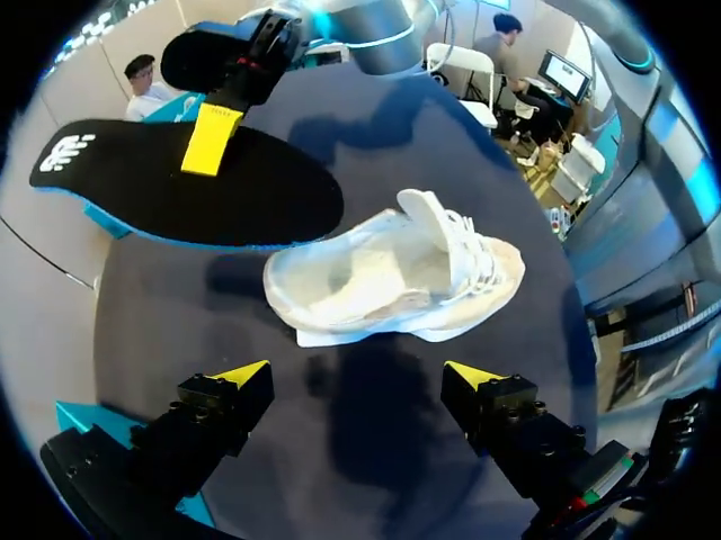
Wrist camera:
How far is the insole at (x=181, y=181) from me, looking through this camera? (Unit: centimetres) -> 8.8 centimetres.
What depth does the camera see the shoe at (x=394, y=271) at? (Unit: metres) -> 0.247 metres.
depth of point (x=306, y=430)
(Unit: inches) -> 8.9 inches.
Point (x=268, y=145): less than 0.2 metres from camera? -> Yes.
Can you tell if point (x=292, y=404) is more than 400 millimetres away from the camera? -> No.
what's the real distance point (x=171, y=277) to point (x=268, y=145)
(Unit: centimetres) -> 32.3 centimetres.
